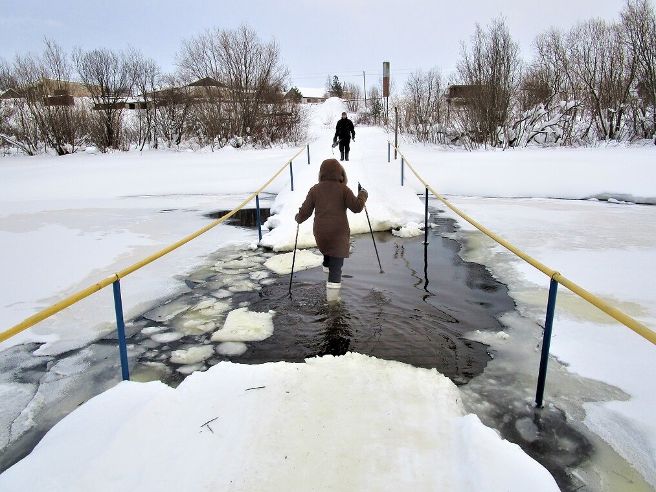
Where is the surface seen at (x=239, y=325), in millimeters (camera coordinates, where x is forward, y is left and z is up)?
(4721, 973, -872)

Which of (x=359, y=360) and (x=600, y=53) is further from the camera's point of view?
(x=600, y=53)

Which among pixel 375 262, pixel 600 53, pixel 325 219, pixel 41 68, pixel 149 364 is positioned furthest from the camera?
pixel 41 68

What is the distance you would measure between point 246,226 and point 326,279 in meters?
4.70

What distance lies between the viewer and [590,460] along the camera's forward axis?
2.65 m

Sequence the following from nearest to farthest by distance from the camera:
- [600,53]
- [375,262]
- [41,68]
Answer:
[375,262], [600,53], [41,68]

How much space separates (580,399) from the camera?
3.24 meters

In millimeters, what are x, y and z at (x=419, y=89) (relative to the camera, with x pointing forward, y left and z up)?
(27620, -5920, 10166)

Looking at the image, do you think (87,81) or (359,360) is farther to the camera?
(87,81)

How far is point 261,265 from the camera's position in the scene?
6906 mm

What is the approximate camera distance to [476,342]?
14.0 feet

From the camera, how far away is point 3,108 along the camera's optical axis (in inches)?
965

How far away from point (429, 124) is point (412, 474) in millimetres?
26676

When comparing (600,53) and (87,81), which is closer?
(600,53)

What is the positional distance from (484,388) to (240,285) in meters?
3.61

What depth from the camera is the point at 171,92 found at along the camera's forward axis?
90.5 ft

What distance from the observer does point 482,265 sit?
6677mm

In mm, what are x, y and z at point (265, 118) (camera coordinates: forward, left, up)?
(27159, 3927, 8093)

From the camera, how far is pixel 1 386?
369 cm

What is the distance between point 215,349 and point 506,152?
56.0ft

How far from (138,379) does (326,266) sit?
93.6 inches

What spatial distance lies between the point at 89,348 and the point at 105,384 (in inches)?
33.1

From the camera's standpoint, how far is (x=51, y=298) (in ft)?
18.6
